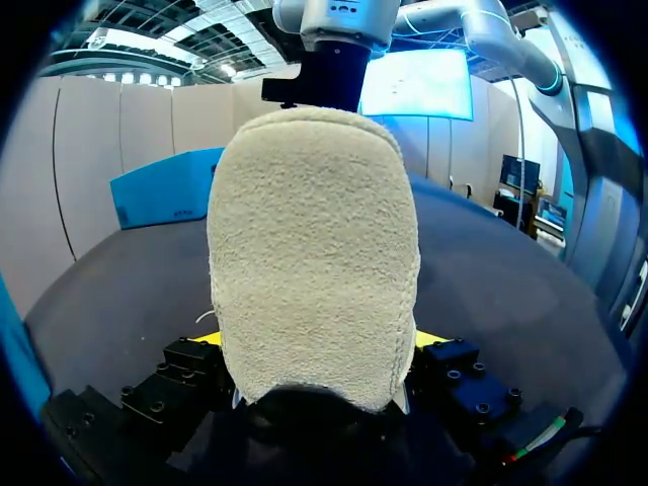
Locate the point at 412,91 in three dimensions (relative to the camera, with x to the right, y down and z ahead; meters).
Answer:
(0.764, -1.324, 1.332)

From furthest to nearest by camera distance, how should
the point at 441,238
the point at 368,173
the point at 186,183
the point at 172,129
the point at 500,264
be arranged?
the point at 172,129 > the point at 186,183 > the point at 441,238 > the point at 500,264 > the point at 368,173

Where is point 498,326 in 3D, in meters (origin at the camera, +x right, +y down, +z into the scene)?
(0.142, 0.063, 0.120)

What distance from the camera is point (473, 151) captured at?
1.718 metres

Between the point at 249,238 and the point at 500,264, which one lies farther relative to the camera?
the point at 500,264

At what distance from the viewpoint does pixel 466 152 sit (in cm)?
174.3

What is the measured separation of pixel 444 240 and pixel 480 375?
24.7 cm

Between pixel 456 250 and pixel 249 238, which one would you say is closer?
pixel 249 238

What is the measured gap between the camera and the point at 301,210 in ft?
0.156

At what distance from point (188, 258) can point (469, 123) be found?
2.571 meters

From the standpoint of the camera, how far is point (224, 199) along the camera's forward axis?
4.9 cm

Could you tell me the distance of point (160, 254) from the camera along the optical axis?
252 millimetres

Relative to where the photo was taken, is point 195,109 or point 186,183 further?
point 195,109

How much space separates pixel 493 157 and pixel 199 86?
3.546 m

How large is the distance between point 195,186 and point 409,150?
213.1cm

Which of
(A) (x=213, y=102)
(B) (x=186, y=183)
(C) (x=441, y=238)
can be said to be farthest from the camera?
(A) (x=213, y=102)

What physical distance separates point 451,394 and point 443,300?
0.437 ft

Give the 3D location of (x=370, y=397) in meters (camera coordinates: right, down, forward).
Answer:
(0.014, 0.043, 0.050)

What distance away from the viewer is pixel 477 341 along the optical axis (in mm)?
114

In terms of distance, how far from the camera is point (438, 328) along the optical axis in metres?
0.132

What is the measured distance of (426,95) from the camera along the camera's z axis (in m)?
1.274

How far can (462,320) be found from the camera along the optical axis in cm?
13.5

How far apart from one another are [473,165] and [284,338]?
2580 mm
